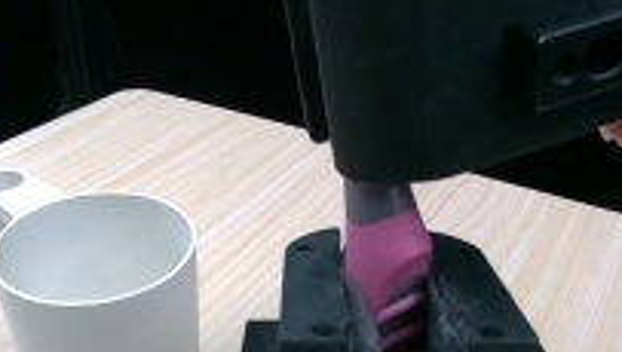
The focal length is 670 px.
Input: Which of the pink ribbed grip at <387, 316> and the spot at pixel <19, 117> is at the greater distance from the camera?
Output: the spot at pixel <19, 117>
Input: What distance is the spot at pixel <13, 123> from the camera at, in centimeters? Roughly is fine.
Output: 148 cm
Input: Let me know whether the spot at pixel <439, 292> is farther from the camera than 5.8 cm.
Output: yes
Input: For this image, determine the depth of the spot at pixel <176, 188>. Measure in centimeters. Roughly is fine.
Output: 48 cm
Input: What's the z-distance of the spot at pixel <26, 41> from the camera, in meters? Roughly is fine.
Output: 1.38 m
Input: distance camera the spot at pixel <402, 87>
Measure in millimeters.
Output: 90 mm
